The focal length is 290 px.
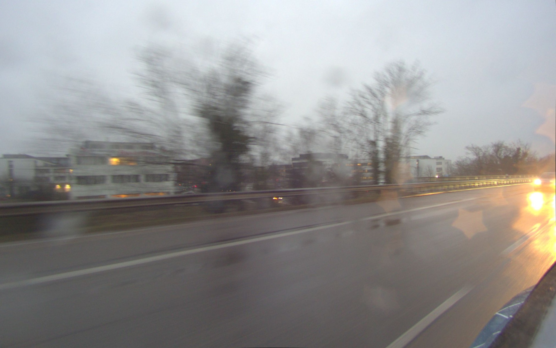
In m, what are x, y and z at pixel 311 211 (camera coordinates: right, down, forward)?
(1.41, 1.48, 10.98)

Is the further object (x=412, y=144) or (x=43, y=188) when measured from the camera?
(x=412, y=144)

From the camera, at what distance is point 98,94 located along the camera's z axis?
1078 cm

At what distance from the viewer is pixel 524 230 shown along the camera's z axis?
287 inches

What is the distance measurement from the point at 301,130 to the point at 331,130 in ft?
9.14

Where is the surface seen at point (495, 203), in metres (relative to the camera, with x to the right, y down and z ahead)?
(10.14, 1.44, 13.14)

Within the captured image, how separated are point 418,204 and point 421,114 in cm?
1397

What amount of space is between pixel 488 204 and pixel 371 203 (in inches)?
205

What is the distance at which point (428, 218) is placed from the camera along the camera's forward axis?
9.04 m

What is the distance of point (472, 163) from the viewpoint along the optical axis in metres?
55.9

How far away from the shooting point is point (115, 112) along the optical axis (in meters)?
14.2

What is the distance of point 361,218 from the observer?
9.29m

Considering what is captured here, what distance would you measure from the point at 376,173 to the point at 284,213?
688 inches

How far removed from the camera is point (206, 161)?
57.0 ft

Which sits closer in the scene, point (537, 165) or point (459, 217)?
point (459, 217)

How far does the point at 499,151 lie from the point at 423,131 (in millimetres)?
40713

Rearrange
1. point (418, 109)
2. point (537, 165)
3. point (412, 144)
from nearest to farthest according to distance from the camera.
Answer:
point (418, 109), point (412, 144), point (537, 165)

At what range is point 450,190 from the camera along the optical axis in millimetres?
21402

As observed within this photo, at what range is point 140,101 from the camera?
1511cm

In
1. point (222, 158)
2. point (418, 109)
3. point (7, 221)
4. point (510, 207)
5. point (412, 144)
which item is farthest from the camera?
point (412, 144)

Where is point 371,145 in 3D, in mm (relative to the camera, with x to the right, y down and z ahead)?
(8075, -2055, 23935)

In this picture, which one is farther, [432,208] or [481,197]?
[481,197]

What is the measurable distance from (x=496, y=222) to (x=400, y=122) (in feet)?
61.2
